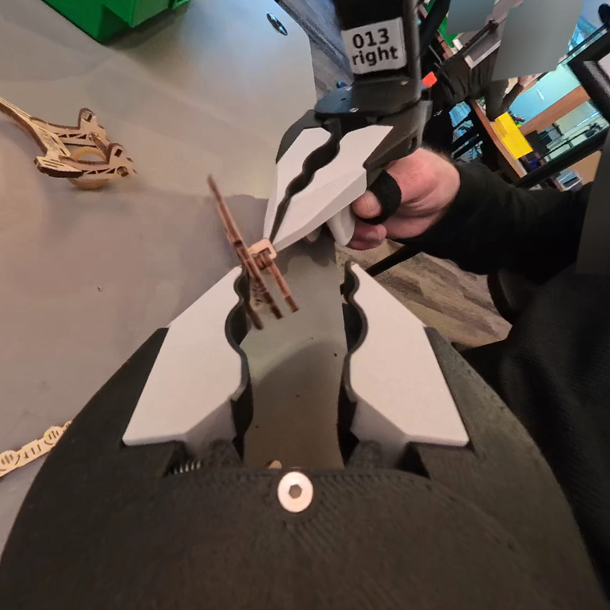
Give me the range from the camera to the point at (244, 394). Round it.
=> ~7 centimetres
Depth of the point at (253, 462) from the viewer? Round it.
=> ~15 centimetres
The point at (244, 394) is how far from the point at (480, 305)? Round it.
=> ~293 centimetres
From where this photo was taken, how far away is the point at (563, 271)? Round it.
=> ~25 centimetres
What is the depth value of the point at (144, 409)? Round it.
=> ~7 centimetres
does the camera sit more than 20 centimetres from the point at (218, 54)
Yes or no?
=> yes
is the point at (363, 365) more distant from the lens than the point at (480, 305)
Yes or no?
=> no
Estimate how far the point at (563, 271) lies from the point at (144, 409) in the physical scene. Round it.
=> ~32 centimetres
